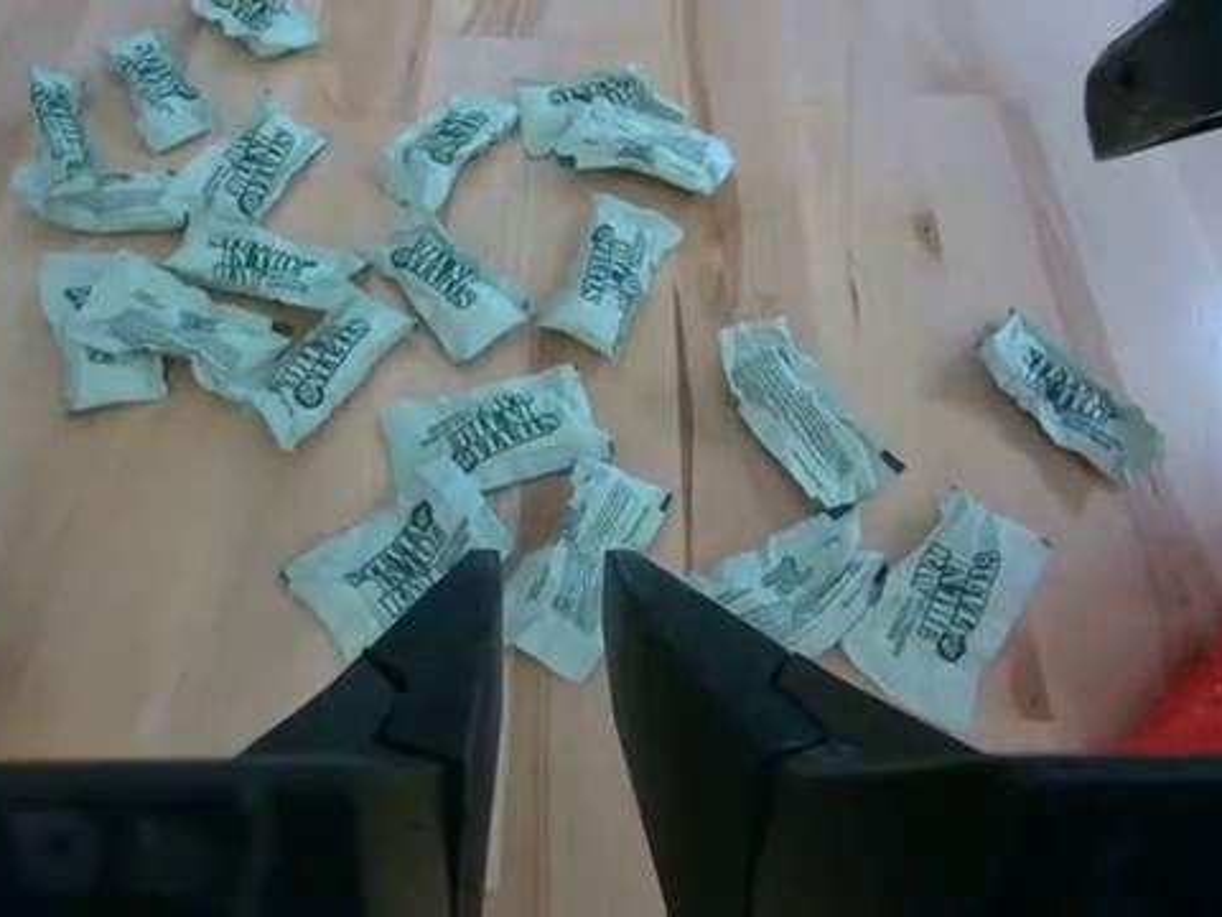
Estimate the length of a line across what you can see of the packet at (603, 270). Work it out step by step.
True size ≈ 2.4 cm
Edges: (577, 259), (649, 292)
Size in pixels = √((649 - 577)² + (292 - 259)²) = 79 px
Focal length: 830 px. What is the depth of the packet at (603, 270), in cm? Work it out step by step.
Depth = focal length · true size / size in pixels = 830 · 2.4 / 79 = 25.2 cm
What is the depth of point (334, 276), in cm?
24.8
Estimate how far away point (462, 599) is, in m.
0.089
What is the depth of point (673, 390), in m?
0.238
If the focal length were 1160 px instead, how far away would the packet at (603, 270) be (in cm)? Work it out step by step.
Depth = focal length · true size / size in pixels = 1160 · 2.4 / 79 = 35.2 cm
